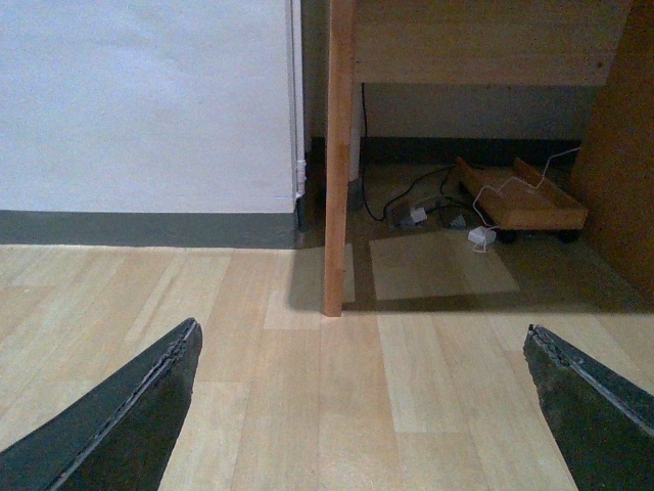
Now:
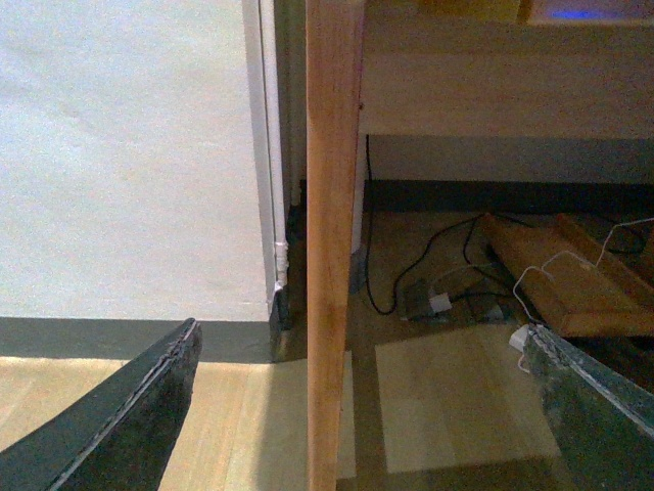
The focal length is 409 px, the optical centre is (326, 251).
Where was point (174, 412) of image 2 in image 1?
on the gripper
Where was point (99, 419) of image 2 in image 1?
on the gripper
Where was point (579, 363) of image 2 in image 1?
on the gripper
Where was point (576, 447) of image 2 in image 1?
on the gripper
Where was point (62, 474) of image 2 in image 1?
on the gripper
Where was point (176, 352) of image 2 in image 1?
on the gripper
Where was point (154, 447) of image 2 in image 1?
on the gripper
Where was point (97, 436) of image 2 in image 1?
on the gripper
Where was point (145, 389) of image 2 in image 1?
on the gripper
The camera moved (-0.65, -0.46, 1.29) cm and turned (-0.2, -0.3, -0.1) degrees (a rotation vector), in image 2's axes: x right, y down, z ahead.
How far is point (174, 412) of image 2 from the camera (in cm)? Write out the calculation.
In image 1: it moves with the camera, so can't triangulate
Depth ~ 8.8 cm
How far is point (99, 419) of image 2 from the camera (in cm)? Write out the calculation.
In image 1: it moves with the camera, so can't triangulate
Depth ~ 6.7 cm
